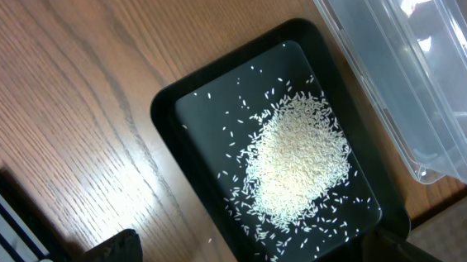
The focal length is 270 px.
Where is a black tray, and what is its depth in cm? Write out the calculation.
Position in the image: (288, 53)
Opposite edges: (206, 209), (362, 124)
Size in pixels = sqrt((362 - 206)^2 + (209 - 124)^2) = 178 px
Real size ≈ 19.7 cm
Depth = focal length * real size / size in pixels = 270 * 19.7 / 178 = 29.9 cm
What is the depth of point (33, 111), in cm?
28.5
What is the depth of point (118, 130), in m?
0.295
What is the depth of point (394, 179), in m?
0.331
